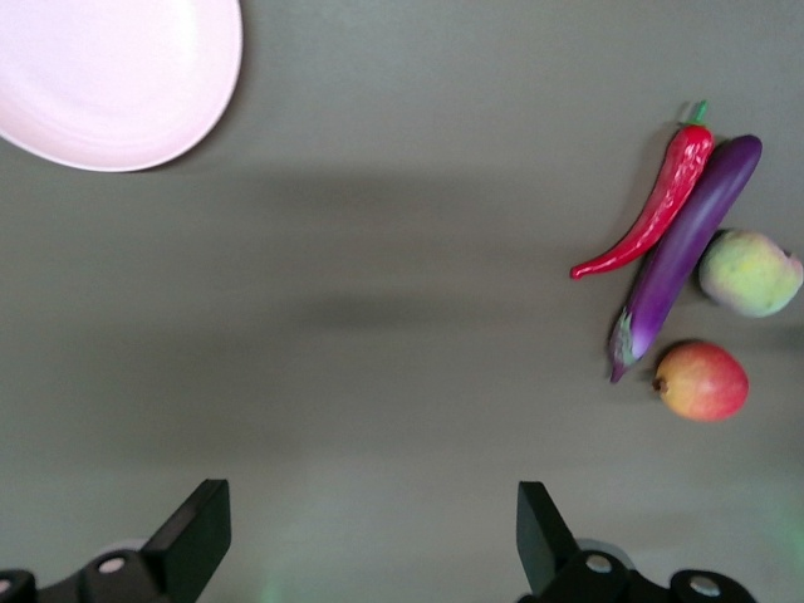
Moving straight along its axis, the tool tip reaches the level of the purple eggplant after 26.7 cm.
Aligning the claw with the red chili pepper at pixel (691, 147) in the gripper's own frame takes 24.2 cm right and 17.1 cm up.
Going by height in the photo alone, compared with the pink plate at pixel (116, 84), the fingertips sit lower.
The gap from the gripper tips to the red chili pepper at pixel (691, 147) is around 38.3 cm.
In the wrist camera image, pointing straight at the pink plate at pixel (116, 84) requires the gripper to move up.
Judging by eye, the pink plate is 33.4 cm from the camera.
